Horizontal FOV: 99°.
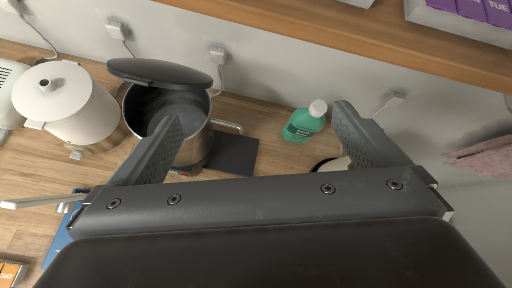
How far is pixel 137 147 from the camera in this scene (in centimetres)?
12.6

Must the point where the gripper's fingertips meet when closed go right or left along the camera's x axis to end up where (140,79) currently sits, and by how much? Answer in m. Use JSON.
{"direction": "left", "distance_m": 0.148}

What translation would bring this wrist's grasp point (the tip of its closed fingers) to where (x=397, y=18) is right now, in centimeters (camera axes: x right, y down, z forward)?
(14.6, -11.2, 6.4)

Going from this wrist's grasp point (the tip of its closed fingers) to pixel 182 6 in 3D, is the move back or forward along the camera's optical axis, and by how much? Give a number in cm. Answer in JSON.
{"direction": "forward", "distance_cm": 4.9}

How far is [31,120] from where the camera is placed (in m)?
0.417

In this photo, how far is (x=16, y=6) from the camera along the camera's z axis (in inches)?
19.69

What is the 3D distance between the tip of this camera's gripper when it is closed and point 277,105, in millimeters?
568

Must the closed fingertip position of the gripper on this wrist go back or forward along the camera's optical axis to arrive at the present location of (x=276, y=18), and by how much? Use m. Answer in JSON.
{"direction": "forward", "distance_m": 0.044}

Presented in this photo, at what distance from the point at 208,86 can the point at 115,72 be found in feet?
0.415

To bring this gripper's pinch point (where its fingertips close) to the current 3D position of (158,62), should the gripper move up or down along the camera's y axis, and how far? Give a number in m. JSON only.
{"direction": "up", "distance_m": 0.117}

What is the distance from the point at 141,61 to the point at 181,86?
0.090m

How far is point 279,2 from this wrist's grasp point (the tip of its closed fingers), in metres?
0.127

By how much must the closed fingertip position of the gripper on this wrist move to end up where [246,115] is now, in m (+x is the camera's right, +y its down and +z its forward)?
(-0.029, -0.071, 0.525)

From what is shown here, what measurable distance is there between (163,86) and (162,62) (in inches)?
3.89

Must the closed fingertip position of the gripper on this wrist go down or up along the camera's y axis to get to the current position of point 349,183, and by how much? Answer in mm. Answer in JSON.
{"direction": "down", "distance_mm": 31}

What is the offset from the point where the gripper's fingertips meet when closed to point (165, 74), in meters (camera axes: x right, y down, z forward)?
(-0.129, -0.081, 0.152)

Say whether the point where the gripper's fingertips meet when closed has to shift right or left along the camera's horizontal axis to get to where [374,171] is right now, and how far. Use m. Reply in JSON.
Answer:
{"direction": "right", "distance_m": 0.041}

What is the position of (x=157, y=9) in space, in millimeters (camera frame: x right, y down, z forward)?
(-206, -281, 461)

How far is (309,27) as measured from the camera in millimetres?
209

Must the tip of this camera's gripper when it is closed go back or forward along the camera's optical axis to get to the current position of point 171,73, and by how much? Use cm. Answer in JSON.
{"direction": "forward", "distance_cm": 16.0}
